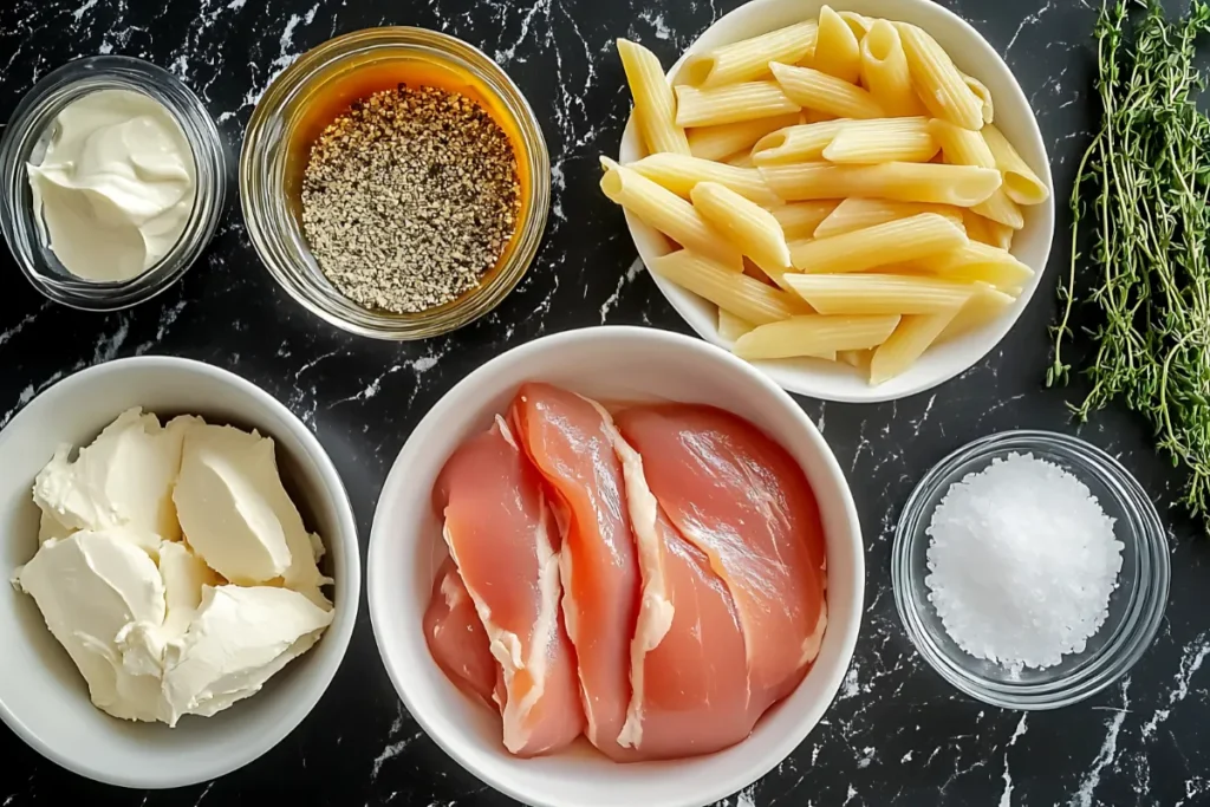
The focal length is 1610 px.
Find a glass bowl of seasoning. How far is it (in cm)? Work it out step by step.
Pixel: (395, 182)
Endpoints: (296, 63), (496, 303)
Apparent size = sqrt((496 - 296)^2 + (303 - 63)^2) = 312 px
True size ≈ 8.1 cm
Distance = focal length * true size / apparent size = 1610 * 8.1 / 312 = 41.8 cm
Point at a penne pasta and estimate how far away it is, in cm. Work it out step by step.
Pixel: (885, 182)
Endpoints: (761, 174), (999, 184)
Apparent size = sqrt((999 - 761)^2 + (184 - 174)^2) = 238 px
True size ≈ 5.9 cm
Distance = focal length * true size / apparent size = 1610 * 5.9 / 238 = 39.9 cm
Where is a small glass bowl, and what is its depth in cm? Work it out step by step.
Pixel: (300, 129)
Endpoints: (249, 123), (542, 228)
Apparent size = sqrt((542 - 249)^2 + (228 - 123)^2) = 311 px
True size ≈ 8.0 cm
Distance = focal length * true size / apparent size = 1610 * 8.0 / 311 = 41.4 cm
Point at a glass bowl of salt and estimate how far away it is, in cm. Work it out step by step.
Pixel: (1030, 568)
Endpoints: (942, 462), (1120, 675)
Apparent size = sqrt((1120 - 942)^2 + (675 - 462)^2) = 278 px
True size ≈ 7.3 cm
Distance = focal length * true size / apparent size = 1610 * 7.3 / 278 = 42.3 cm
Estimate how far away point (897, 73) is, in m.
0.398
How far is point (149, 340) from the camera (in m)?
0.427
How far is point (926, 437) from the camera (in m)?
0.429
